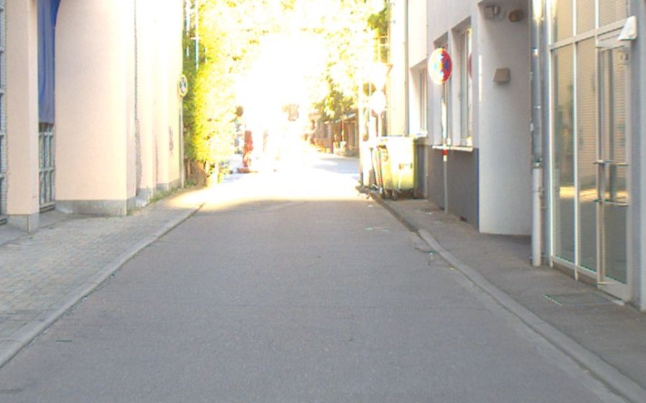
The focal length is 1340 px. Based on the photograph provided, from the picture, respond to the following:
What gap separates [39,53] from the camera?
20.9 m

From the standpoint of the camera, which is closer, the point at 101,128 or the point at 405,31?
the point at 101,128

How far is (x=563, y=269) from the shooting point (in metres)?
15.0

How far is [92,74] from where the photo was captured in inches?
970

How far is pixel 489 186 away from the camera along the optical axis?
20.5 metres

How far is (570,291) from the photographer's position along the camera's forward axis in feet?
43.3

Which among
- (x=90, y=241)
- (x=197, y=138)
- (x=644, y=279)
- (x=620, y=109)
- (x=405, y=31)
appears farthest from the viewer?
(x=197, y=138)

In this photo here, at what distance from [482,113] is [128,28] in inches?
300

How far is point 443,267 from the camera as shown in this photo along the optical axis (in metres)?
16.6

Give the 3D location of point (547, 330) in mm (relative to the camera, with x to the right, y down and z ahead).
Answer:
(1831, 1003, 11037)

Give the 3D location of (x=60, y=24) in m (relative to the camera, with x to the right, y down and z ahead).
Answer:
(-4.86, -3.12, 24.55)

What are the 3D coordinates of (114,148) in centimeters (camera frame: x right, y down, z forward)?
(-387, -94, 2470)

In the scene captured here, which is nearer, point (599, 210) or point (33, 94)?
point (599, 210)

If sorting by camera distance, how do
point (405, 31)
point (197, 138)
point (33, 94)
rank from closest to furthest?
point (33, 94) < point (405, 31) < point (197, 138)

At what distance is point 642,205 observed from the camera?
38.1 feet

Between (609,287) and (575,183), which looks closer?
(609,287)

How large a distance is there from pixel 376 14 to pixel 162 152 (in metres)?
9.27

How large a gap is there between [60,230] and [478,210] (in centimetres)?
654

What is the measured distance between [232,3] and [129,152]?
1592cm

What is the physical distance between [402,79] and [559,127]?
21031mm

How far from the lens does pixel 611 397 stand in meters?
8.42

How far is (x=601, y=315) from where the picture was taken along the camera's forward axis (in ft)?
37.9

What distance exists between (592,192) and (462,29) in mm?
10031
